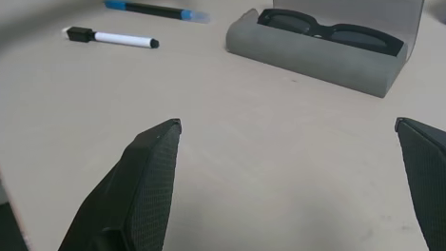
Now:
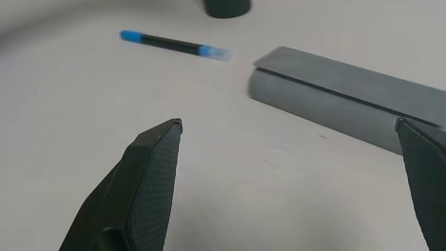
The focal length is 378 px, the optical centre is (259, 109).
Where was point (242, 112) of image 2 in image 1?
[221, 64]
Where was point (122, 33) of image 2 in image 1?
[107, 3]
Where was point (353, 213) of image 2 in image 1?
[316, 137]
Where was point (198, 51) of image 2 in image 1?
[180, 16]
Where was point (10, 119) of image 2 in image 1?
[7, 76]
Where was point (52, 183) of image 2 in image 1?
[52, 125]
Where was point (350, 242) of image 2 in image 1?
[313, 158]
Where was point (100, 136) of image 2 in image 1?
[92, 87]
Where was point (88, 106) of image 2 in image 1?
[80, 63]
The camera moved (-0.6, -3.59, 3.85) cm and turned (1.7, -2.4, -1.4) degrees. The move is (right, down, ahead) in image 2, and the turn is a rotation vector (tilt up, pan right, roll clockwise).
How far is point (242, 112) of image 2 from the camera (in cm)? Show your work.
Match in image 1: (221, 64)
Lens distortion: small
Corrected for the turn = (221, 64) rotated by (-1.7, 2.4, 1.4) degrees = (238, 75)
Parallax in y = 75 − 112 = -37 px
Pixels from centre = 75 − 109 = -34 px
Depth = (focal length × move down − pixels from centre × move ahead) / parallax = (378 × (-3.59) − (-34) × 3.85) / (-37) = (-1357.02 − (-130.9)) / (-37) = -1226.12 / (-37) = 33.1 cm
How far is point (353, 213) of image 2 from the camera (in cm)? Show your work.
Match in image 1: (316, 137)
Lens distortion: small
Corrected for the turn = (316, 137) rotated by (-1.7, 2.4, 1.4) degrees = (332, 150)
Parallax in y = 150 − 213 = -63 px
Pixels from centre = 150 − 109 = 41 px
Depth = (focal length × move down − pixels from centre × move ahead) / parallax = (378 × (-3.59) − 41 × 3.85) / (-63) = (-1357.02 − 157.85) / (-63) = -1514.87 / (-63) = 24.0 cm
